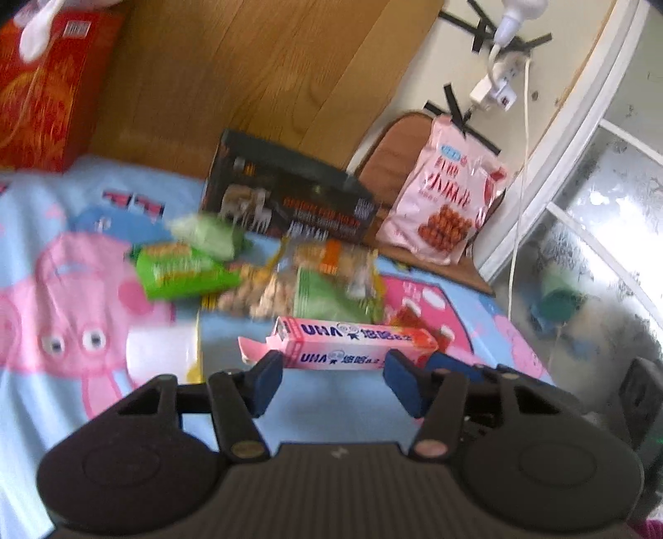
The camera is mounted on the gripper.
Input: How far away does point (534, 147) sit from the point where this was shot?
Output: About 0.567 m
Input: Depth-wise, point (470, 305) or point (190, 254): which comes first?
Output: Point (190, 254)
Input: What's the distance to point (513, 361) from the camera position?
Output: About 0.400 m
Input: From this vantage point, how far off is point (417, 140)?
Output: About 0.468 m
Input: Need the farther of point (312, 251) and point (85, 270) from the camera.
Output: Point (312, 251)
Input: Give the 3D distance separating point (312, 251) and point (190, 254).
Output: About 0.118 m
